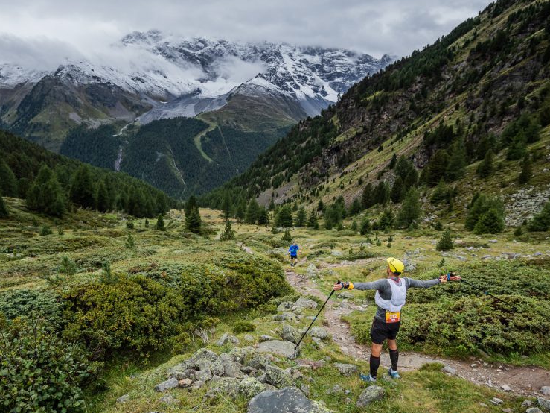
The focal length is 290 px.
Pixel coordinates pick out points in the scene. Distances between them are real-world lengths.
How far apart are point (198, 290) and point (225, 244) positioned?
19194 millimetres

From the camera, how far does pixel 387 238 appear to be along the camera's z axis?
40454 millimetres

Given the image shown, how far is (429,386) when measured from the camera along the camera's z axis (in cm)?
858

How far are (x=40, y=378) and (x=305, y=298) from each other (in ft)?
40.5

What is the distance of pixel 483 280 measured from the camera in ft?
48.2

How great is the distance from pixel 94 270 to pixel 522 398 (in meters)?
19.0

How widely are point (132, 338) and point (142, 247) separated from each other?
17.0 m

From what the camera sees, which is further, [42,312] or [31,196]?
[31,196]

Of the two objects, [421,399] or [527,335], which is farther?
[527,335]

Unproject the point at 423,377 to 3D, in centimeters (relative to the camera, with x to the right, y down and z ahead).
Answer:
(416, 490, 901)

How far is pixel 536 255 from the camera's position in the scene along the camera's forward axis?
22.3m

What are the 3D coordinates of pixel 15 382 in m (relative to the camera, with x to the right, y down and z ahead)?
(-6.18, 4.16, 6.45)

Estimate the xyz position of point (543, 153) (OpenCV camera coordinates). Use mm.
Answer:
(44013, -8743, 53465)

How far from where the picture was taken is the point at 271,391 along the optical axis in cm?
733

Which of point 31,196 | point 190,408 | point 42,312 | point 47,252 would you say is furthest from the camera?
point 31,196

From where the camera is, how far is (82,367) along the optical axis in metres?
8.38

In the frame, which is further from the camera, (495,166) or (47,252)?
(495,166)

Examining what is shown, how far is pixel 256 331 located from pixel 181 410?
5416 mm

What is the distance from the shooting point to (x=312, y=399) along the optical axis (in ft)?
25.8

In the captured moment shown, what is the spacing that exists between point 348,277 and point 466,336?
10.8 metres

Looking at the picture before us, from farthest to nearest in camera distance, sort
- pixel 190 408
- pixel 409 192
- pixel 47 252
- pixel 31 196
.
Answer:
pixel 409 192
pixel 31 196
pixel 47 252
pixel 190 408

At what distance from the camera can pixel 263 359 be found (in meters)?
9.04

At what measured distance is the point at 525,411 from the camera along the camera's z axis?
24.2 ft
